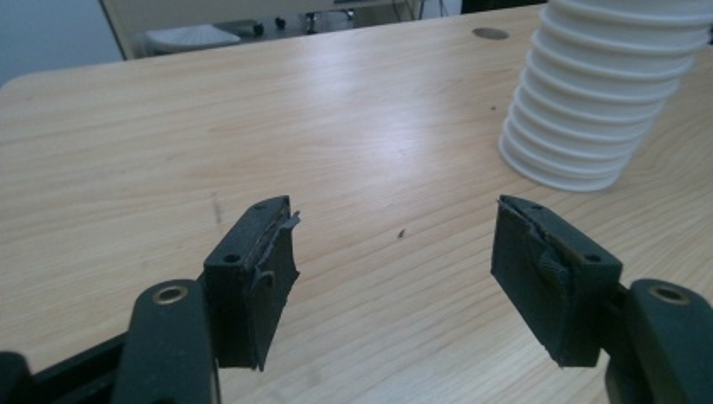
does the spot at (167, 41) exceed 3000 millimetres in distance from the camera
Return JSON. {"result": false}
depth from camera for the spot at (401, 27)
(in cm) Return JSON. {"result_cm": 50}
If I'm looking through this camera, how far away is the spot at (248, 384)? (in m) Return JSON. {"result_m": 0.16}
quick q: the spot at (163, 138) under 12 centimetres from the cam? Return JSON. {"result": false}
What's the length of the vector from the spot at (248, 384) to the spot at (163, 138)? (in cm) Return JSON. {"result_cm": 21}
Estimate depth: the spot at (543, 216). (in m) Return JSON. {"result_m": 0.09}
